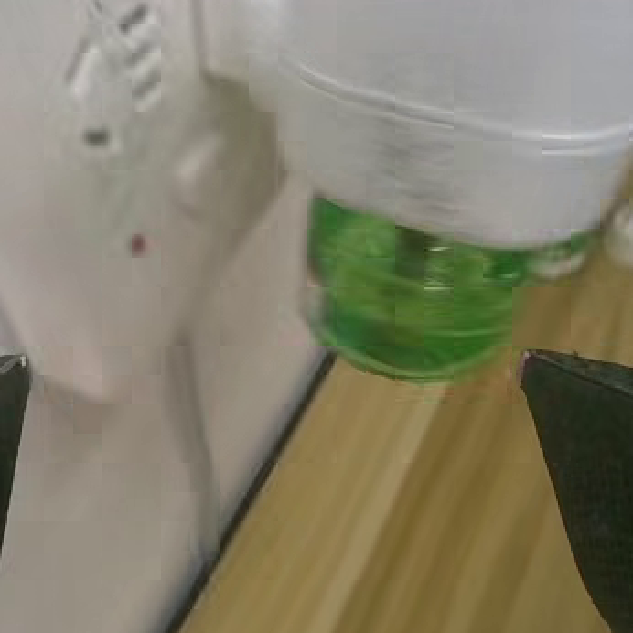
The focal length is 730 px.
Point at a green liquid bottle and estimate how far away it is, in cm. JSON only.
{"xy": [416, 306], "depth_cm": 12.9}
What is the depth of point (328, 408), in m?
0.35
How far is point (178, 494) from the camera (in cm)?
25.2
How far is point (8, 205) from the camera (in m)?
0.11
